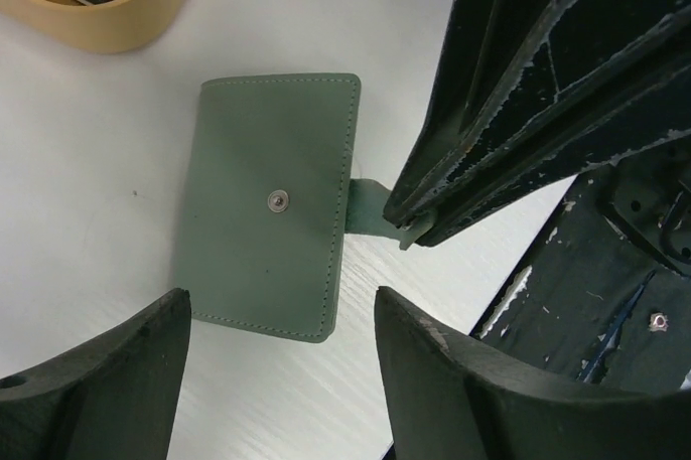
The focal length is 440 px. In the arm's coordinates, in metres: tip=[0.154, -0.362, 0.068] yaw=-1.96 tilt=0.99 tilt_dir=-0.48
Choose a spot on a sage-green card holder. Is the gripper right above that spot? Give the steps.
Sage-green card holder: at (257, 254)
Where the gripper would land: (276, 296)
Error right in the picture ≈ -0.006 m
Error up in the picture ≈ 0.016 m
Picture right, in the arm's axes = (cos(yaw), sin(yaw)) = (cos(-1.96), sin(-1.96)) = (-0.379, -0.925)
Picture up, in the arm's axes = (-sin(yaw), cos(yaw)) = (0.925, -0.379)
Move = error right × picture right + error up × picture up = -0.006 × (-0.379, -0.925) + 0.016 × (0.925, -0.379) = (0.017, -0.001) m
Goal = tip + move = (0.154, -0.362) + (0.017, -0.001) = (0.171, -0.363) m
Distance to move = √(0.017² + (-0.001)²) = 0.017 m
Lined up (within 0.02 m)? 0.017 < 0.02, so yes
